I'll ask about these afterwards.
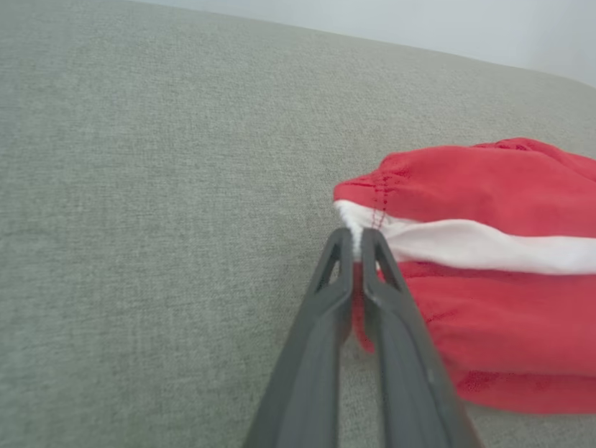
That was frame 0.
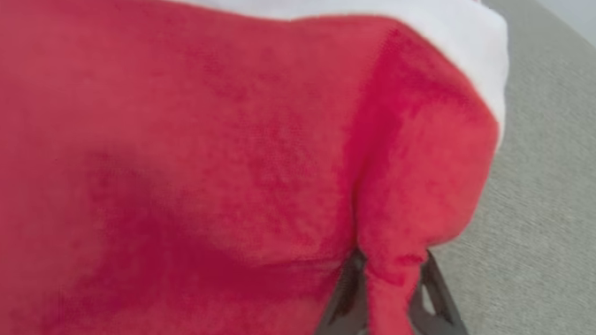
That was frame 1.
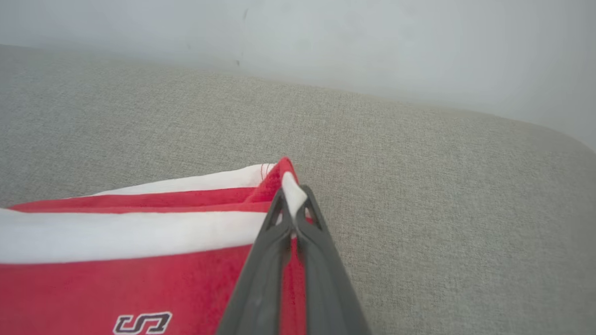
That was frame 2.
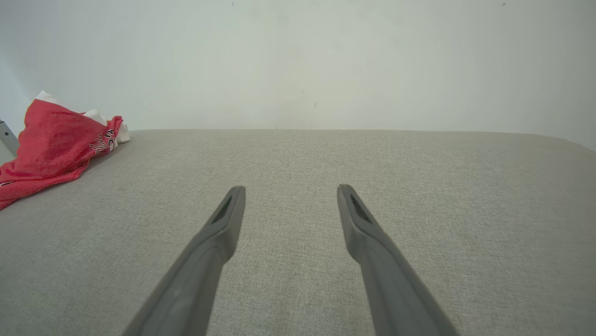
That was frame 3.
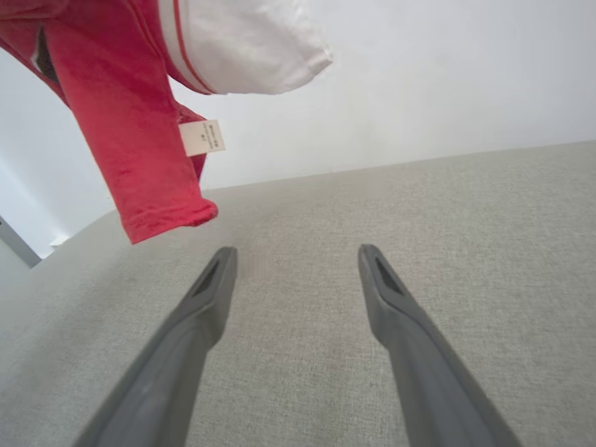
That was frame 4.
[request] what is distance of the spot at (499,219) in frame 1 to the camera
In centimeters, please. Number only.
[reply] 20.4
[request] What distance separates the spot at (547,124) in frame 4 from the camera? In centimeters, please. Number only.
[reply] 49.2
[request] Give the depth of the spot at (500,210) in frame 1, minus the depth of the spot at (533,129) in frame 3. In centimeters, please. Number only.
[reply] -32.3
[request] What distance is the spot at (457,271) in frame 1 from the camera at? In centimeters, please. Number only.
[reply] 18.4
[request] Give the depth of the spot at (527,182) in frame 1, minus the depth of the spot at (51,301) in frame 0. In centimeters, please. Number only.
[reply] 9.1
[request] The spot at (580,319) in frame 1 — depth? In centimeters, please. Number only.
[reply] 19.7
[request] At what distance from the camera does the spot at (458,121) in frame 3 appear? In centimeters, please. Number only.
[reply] 56.4
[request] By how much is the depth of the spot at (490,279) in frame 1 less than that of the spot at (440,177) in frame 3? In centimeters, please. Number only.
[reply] 9.5
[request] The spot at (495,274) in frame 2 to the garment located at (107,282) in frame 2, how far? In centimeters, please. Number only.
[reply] 26.8
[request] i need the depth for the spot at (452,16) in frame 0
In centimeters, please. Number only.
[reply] 54.3
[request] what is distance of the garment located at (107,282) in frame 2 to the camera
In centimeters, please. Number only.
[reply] 14.3
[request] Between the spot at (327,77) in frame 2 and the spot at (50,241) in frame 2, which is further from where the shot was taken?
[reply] spot at (327,77) in frame 2
